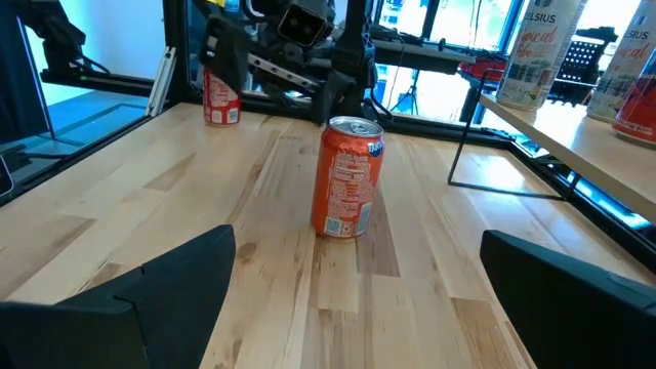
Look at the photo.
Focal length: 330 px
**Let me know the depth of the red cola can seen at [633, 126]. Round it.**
13 inches

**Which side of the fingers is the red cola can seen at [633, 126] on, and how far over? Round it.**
11 inches right

